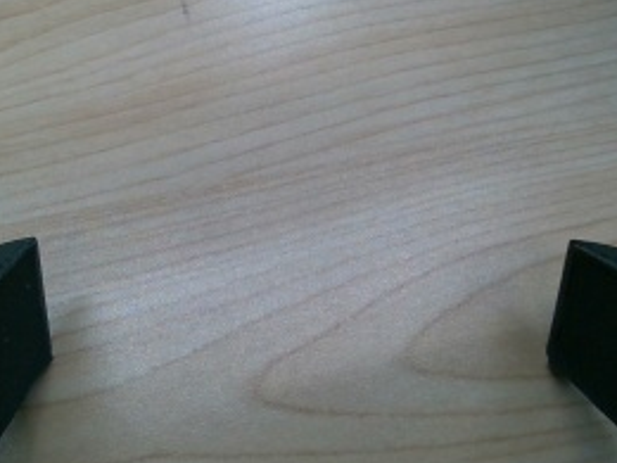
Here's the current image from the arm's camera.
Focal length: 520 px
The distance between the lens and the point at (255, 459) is 9.7 centimetres.
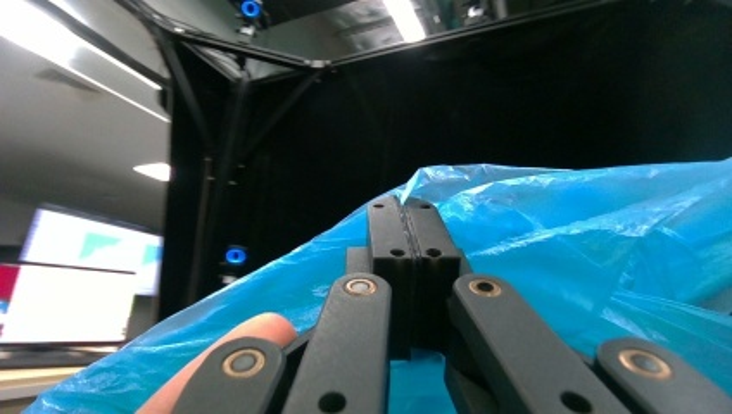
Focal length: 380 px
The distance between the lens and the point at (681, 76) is 98.2 centimetres.
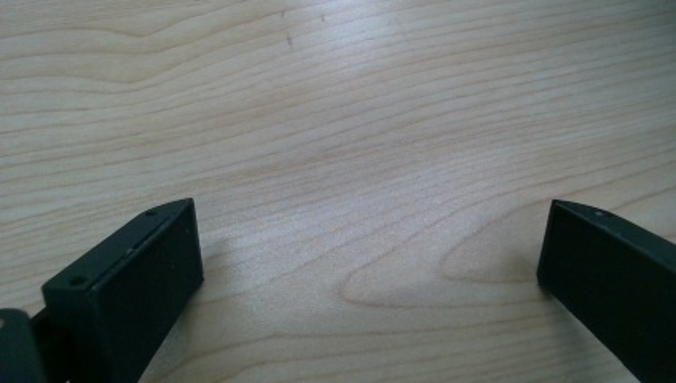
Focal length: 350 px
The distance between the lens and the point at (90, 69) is 14.0 centimetres.
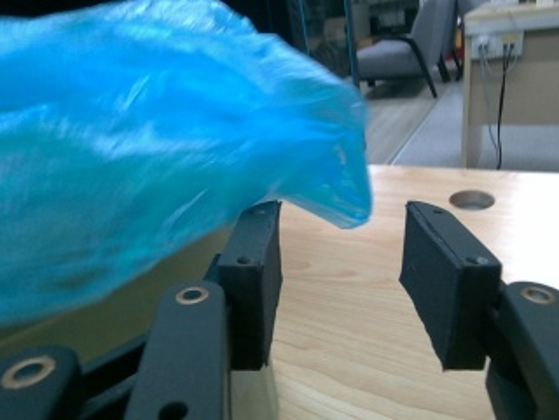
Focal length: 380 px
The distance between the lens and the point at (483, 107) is 147.5 centimetres.
